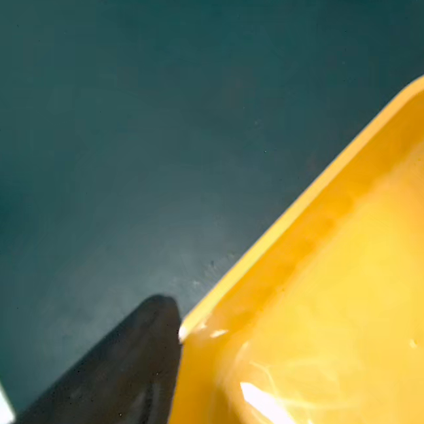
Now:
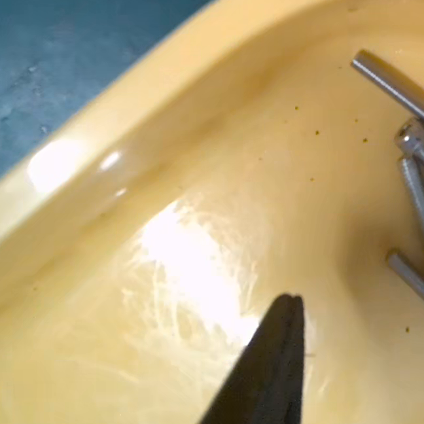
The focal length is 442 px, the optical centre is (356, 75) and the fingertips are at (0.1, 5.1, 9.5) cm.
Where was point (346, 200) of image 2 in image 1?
out of view
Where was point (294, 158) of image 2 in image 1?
[420, 181]
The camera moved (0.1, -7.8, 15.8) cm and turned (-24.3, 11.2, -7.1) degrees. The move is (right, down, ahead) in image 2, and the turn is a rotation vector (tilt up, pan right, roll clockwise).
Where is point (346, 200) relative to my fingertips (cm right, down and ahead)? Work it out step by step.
In image 1: out of view, so can't triangulate
Depth by eye ≈ 12.4 cm
Right of the camera ≈ -0.3 cm
Down from the camera ≈ 3.3 cm
From the fingertips = (right, down, depth) − fingertips = (-0.3, 3.3, 12.4) − (0.1, 5.1, 9.5) = (-0.4, -1.8, 2.9) cm
Between the fingers? no
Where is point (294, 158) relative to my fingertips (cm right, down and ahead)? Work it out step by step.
In image 1: (420, 181)
Lens distortion: small
Corrected for the turn = (420, 181) rotated by (24.3, -11.2, 7.1) degrees = (330, -8)
Disparity in y = -8 − 158 = -166 px
Pixels from centre = -8 − 75 = -83 px
Depth = (focal length × move down − pixels from centre × move ahead) ÷ disparity = (442 × (-7.8) − (-83) × 15.8) ÷ (-166) = (-3447.6 − (-1311.4)) ÷ (-166) = -2136.2 ÷ (-166) = 12.9 cm
Right of the camera = (x − centre x) × depth ÷ focal length = (294 − 356) × 12.9 ÷ 442 = -1.8 cm
Down from the camera = (y − centre y) × depth ÷ focal length = (158 − 75) × 12.9 ÷ 442 = 2.4 cm
From the fingertips = (right, down, depth) − fingertips = (-1.8, 2.4, 12.9) − (0.1, 5.1, 9.5) = (-1.9, -2.7, 3.4) cm
Between the fingers? no
